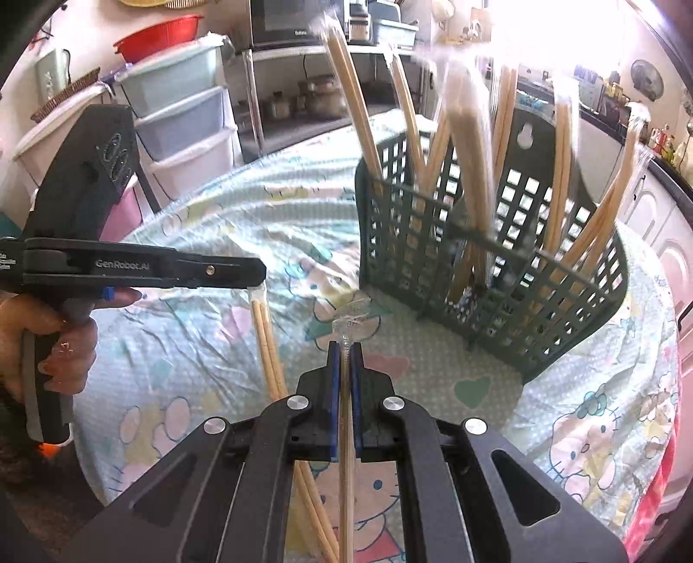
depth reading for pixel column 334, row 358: 10.5 cm
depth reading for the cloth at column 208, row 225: 29.7 cm
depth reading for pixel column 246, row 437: 6.6 cm
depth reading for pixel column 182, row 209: 31.1 cm
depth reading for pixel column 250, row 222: 29.3 cm
